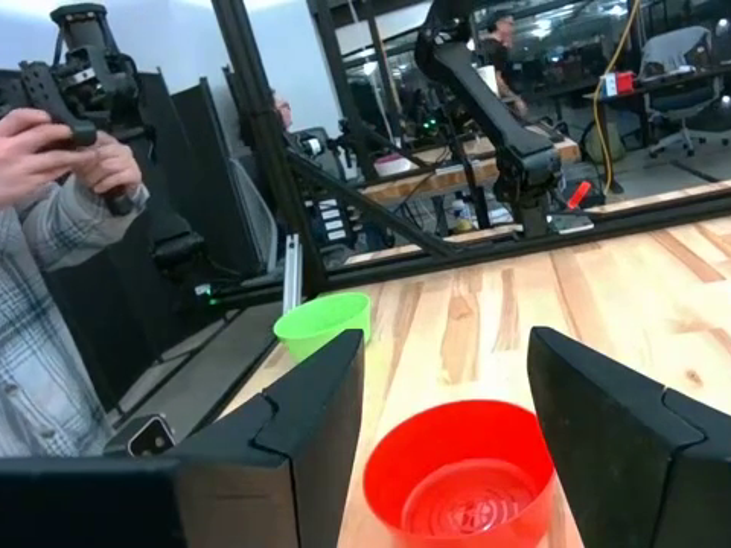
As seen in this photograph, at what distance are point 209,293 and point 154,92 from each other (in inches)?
129.90

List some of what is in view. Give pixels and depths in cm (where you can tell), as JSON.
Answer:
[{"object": "plaid sleeve", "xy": [0, 229]}, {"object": "red bowl", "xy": [456, 487], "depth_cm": 33.7}]

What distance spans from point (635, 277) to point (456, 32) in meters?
0.476

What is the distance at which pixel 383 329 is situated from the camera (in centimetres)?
63.2

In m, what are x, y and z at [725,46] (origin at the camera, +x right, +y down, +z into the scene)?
(3.197, -2.026, 4.083)

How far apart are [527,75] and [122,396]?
406.8 centimetres

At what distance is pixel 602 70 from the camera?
425.5 cm

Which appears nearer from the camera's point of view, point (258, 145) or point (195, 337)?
point (258, 145)

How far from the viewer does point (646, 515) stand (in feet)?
0.205

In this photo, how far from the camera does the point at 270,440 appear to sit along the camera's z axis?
2.44 inches

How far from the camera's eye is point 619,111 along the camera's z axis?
15.256 feet

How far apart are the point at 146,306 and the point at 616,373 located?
12.142 feet

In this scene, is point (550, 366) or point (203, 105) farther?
point (203, 105)

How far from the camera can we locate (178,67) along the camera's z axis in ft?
13.152

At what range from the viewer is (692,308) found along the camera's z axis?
45.9cm

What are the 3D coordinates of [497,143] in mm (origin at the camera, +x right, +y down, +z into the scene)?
(198, -195, 726)

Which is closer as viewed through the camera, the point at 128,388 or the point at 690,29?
the point at 128,388

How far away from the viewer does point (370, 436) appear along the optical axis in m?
0.426
